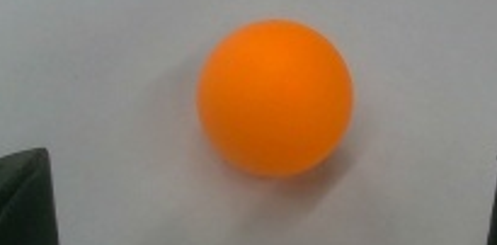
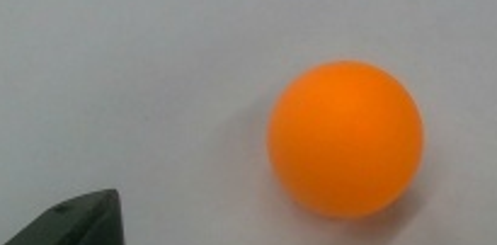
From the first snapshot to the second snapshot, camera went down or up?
up

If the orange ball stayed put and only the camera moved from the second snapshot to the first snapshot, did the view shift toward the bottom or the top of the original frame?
the bottom

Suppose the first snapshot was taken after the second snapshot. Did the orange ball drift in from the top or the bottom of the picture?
the bottom

